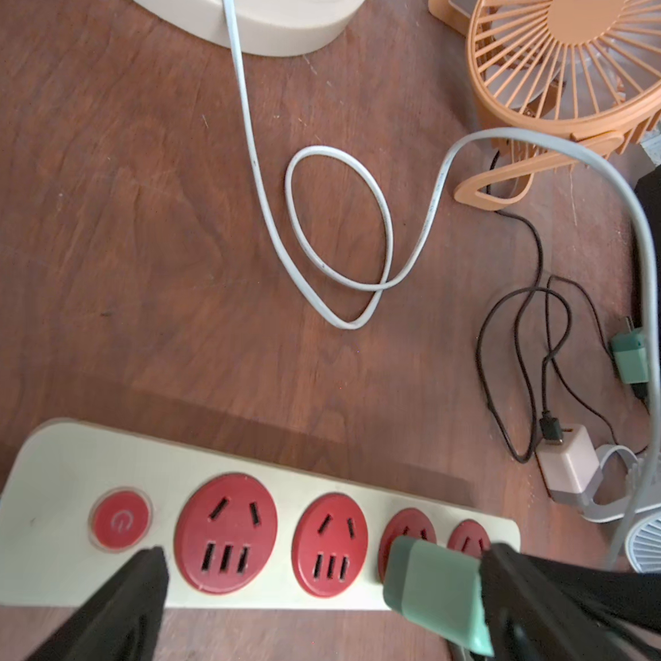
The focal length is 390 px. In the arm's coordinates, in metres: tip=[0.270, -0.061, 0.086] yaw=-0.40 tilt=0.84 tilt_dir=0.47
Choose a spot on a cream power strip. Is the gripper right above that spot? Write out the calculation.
Cream power strip: at (70, 461)
Spot straight below the gripper: (248, 512)
Gap right in the image ≈ -0.053 m
Gap up in the image ≈ 0.020 m
Image right, in the arm's axes = (cos(yaw), sin(yaw)) = (cos(-0.40), sin(-0.40)) = (0.921, -0.389)
Image up, in the arm's axes = (-sin(yaw), cos(yaw)) = (0.389, 0.921)
Move = gap right · image right + gap up · image up = -0.053 · (0.921, -0.389) + 0.020 · (0.389, 0.921) = (-0.041, 0.039) m
Goal = tip + move = (0.270, -0.061) + (-0.041, 0.039) = (0.229, -0.022) m
Length of the move = √((-0.041)² + 0.039²) = 0.057 m
Lined up (within 0.02 m)? 0.057 ≥ 0.02, so no
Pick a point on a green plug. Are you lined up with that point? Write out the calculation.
Green plug: at (435, 586)
Spot straight below the gripper: (248, 512)
Gap right in the image ≈ 0.070 m
Gap up in the image ≈ -0.033 m
Image right, in the arm's axes = (cos(yaw), sin(yaw)) = (cos(-0.40), sin(-0.40)) = (0.921, -0.389)
Image up, in the arm's axes = (-sin(yaw), cos(yaw)) = (0.389, 0.921)
Move = gap right · image right + gap up · image up = 0.070 · (0.921, -0.389) + (-0.033) · (0.389, 0.921) = (0.052, -0.058) m
Goal = tip + move = (0.270, -0.061) + (0.052, -0.058) = (0.322, -0.119) m
Length of the move = √(0.052² + (-0.058)²) = 0.078 m
Lined up (within 0.02 m)? 0.078 ≥ 0.02, so no
